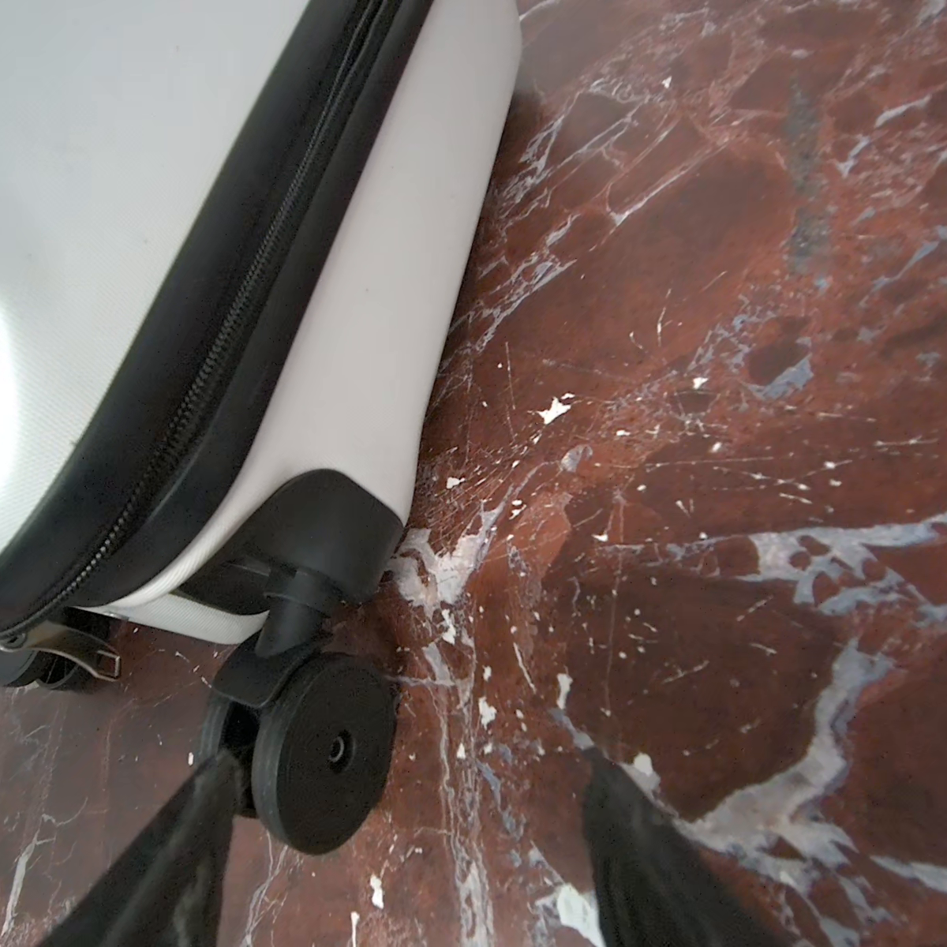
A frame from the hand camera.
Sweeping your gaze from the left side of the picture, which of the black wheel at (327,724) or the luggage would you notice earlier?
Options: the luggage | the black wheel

the luggage

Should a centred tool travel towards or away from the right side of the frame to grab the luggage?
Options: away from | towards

away from

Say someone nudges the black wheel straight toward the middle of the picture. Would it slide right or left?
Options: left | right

right

